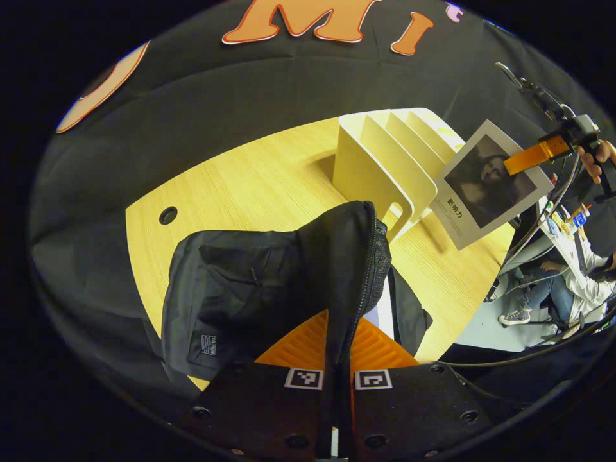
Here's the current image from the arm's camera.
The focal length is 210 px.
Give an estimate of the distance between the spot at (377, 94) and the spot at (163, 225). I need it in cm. 86.8 cm
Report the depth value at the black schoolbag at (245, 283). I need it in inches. 12.9 in
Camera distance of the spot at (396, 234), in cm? 37.2 cm
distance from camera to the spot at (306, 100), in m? 0.521 m
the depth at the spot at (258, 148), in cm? 56.7 cm
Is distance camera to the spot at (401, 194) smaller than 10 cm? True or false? False
